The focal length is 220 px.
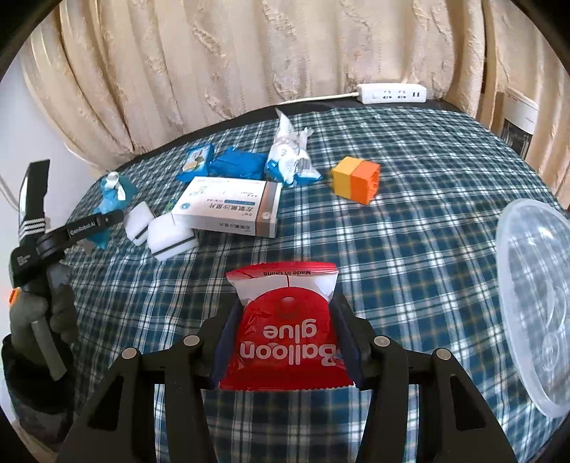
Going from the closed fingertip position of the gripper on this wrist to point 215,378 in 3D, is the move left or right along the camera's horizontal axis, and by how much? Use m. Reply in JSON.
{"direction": "left", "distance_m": 0.025}

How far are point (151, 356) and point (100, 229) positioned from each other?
203mm

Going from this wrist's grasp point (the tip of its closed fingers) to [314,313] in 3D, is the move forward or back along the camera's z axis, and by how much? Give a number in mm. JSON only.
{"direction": "back", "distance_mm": 31}

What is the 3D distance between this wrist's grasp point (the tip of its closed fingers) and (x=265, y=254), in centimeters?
7.3

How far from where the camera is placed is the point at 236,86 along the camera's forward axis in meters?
0.405

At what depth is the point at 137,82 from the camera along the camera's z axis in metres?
0.331

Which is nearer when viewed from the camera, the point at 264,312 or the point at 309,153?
the point at 264,312

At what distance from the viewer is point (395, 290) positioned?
0.485ft

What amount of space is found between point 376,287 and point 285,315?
0.087m

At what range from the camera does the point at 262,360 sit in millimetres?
88

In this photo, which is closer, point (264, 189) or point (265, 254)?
point (265, 254)

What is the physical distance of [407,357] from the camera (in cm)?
6.1

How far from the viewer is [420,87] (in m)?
0.359

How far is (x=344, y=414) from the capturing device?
10.2 cm

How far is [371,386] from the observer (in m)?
0.059

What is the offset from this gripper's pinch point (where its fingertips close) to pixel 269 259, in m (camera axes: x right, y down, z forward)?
(-0.015, -0.021, 0.061)

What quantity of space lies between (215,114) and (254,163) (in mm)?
327

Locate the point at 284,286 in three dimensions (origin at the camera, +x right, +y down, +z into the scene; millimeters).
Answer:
(-1, 22, 108)

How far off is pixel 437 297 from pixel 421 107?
18.06 inches

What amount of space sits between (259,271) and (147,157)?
1.891 ft

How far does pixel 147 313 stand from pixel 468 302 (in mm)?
286

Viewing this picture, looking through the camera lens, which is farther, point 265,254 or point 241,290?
point 265,254

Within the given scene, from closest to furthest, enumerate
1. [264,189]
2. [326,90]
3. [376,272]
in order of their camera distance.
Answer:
[376,272] → [264,189] → [326,90]

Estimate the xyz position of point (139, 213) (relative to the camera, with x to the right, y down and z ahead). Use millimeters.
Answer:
(-195, -37, 245)

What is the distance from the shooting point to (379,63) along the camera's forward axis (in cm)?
34.4

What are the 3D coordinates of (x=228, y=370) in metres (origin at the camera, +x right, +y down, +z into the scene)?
(-0.026, 0.061, 0.088)

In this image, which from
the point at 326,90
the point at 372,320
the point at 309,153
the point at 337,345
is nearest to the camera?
the point at 337,345
